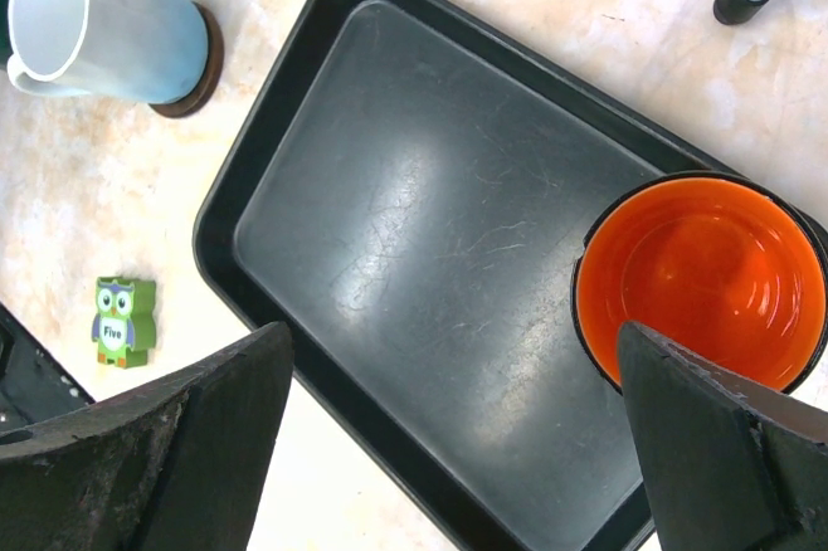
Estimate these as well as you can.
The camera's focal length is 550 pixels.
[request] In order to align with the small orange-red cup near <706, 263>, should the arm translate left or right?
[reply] Should be right.
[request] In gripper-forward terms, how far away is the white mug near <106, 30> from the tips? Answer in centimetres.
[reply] 24.2 cm from the fingertips.
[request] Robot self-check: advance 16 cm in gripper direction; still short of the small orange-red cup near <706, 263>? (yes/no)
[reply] No
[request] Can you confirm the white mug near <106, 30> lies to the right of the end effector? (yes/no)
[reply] No
